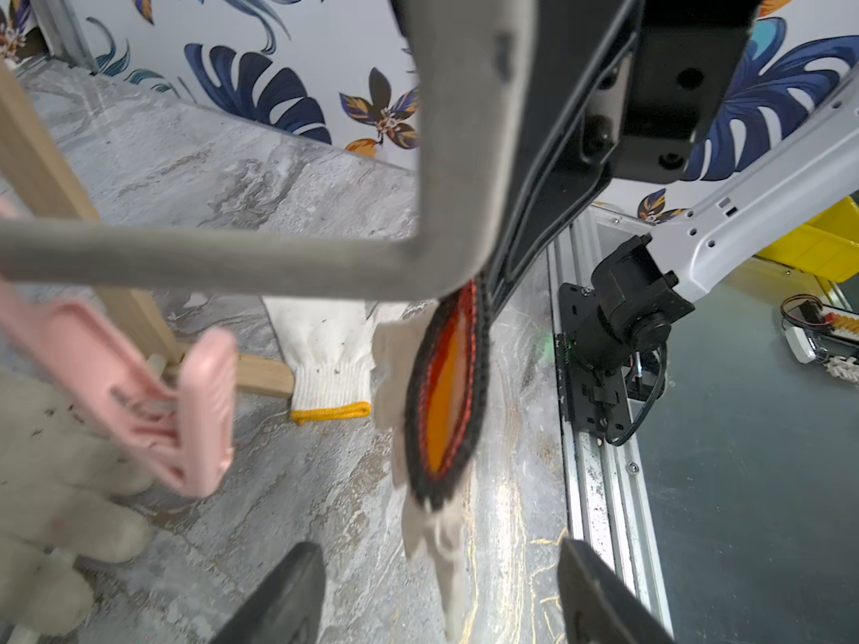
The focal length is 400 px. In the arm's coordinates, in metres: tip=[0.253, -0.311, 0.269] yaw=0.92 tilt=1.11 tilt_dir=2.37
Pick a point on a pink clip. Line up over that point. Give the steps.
Pink clip: pixel (181, 410)
Spot straight below the gripper: (363, 621)
Gap right in the image ≈ -0.059 m
Gap up in the image ≈ 0.021 m
Image right, in the arm's axes = (cos(yaw), sin(yaw)) = (cos(0.92), sin(0.92)) = (0.606, 0.796)
Image up, in the arm's axes = (-sin(yaw), cos(yaw)) = (-0.796, 0.606)
Move = gap right × image right + gap up × image up = -0.059 × (0.606, 0.796) + 0.021 × (-0.796, 0.606) = (-0.052, -0.034) m
Goal = tip + move = (0.253, -0.311) + (-0.052, -0.034) = (0.201, -0.345) m
Length of the move = √((-0.052)² + (-0.034)²) = 0.062 m
Lined up to begin with (within 0.02 m)? 0.062 ≥ 0.02, so no
